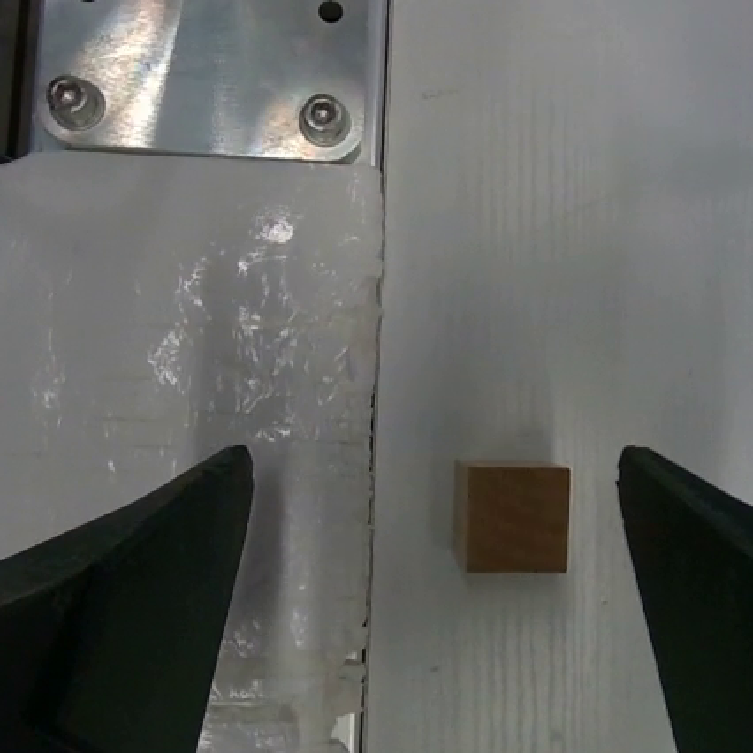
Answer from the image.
Determine whether the brown cube at pixel 515,518 is positioned to the right of the gripper in the frame. Answer yes or no. yes
